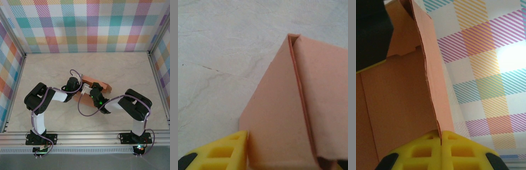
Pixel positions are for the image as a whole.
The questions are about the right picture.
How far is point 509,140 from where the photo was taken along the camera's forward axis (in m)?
0.583

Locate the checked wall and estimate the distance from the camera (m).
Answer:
[497,71], 0.474 m

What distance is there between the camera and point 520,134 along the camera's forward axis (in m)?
0.558

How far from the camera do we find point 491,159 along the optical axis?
0.191ft

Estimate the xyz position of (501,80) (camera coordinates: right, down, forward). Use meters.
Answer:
(0.210, -0.015, 0.485)

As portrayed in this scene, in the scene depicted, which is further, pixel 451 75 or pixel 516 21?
pixel 451 75

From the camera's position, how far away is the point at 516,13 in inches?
15.52

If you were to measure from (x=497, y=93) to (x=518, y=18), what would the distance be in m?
0.247

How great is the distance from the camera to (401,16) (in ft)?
0.336

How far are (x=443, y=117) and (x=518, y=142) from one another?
61.9 centimetres

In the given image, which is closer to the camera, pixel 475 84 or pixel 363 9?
pixel 363 9

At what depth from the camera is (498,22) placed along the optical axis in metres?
0.414

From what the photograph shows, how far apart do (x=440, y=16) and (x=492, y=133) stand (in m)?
0.497

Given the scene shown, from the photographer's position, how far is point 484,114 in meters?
0.557

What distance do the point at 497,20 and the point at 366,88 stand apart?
16.14 inches

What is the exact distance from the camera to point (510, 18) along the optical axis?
40.3 centimetres

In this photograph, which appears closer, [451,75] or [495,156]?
[495,156]

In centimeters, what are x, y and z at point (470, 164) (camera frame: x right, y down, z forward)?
(1.2, 3.4, 5.9)
